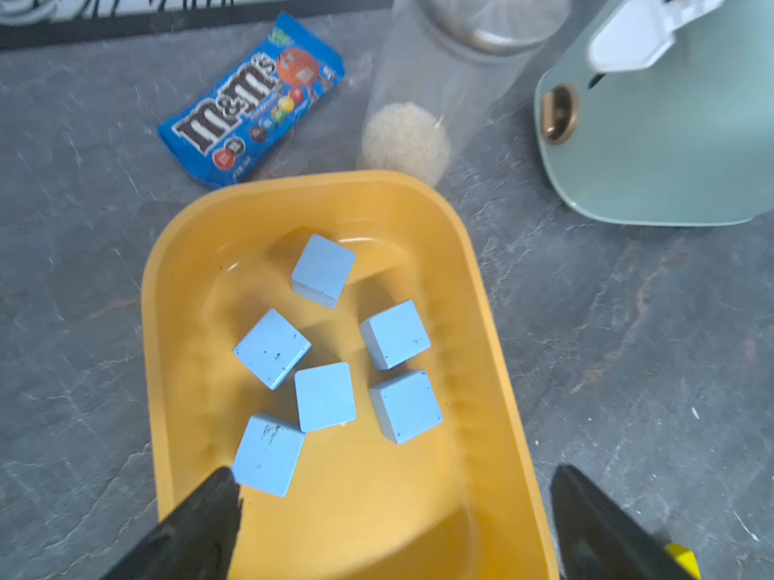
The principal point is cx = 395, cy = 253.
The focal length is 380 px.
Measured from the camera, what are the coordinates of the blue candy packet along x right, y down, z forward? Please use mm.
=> [-98, -104, 264]
